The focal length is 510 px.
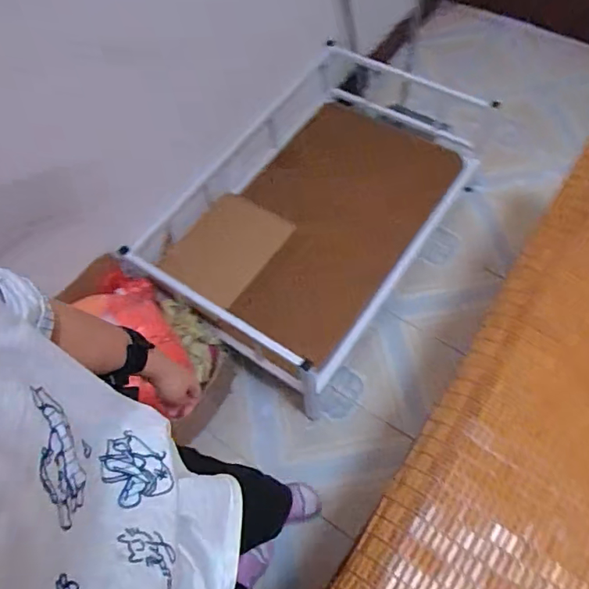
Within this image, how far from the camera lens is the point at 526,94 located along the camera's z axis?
1793 millimetres

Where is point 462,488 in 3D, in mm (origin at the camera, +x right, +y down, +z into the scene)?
(274, 316, 837)

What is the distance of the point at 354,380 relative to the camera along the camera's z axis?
4.745 ft

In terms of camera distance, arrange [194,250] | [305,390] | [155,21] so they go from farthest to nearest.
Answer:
1. [194,250]
2. [305,390]
3. [155,21]

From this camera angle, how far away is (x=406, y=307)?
157.0cm

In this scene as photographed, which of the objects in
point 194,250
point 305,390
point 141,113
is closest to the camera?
point 141,113

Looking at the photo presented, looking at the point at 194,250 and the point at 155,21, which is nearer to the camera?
the point at 155,21

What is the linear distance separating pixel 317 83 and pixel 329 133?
155mm

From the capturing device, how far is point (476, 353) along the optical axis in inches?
37.82

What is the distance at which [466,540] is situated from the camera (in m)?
0.810

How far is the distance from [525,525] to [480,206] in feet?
3.636

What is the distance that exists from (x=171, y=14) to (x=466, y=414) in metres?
0.754

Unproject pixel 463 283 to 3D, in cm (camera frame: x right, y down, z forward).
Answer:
(50.2, -3.1, 152.7)

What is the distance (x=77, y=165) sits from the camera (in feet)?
2.741

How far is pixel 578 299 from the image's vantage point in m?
1.009

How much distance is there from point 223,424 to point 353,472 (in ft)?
1.230

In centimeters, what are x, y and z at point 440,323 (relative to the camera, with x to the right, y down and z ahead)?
(42.7, 8.4, 150.6)

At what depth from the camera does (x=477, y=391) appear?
916 millimetres

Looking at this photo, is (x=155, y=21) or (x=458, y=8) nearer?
(x=155, y=21)

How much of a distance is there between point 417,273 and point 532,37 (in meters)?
0.993

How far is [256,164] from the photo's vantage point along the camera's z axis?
60.99 inches

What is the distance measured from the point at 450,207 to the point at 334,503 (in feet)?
3.011

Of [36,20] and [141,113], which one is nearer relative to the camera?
[36,20]
